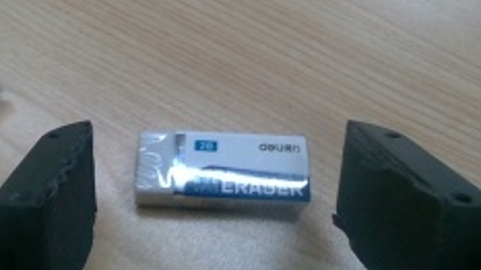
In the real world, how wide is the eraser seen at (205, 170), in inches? 0.7 in
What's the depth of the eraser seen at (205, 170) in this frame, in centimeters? 11.3 cm
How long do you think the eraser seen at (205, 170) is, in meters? 0.043 m
